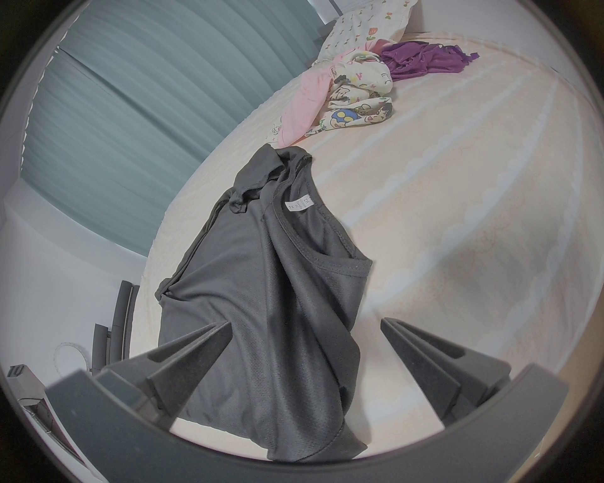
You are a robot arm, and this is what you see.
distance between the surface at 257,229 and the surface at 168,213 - 48.9 in
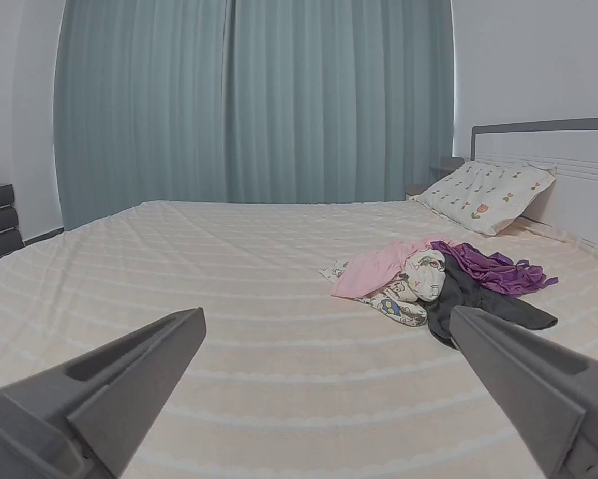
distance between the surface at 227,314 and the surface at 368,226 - 28.0 in
